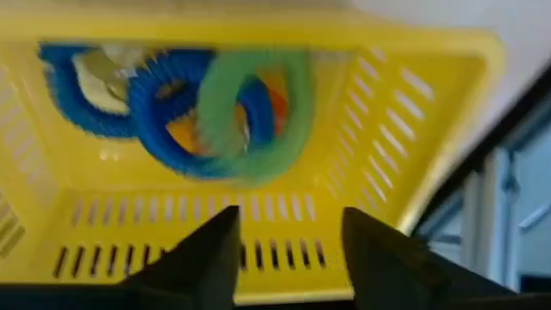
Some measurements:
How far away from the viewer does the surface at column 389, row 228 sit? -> roughly 9.0 centimetres
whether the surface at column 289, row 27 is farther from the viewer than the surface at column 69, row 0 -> no
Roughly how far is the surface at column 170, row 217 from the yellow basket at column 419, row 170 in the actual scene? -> roughly 10.7 centimetres
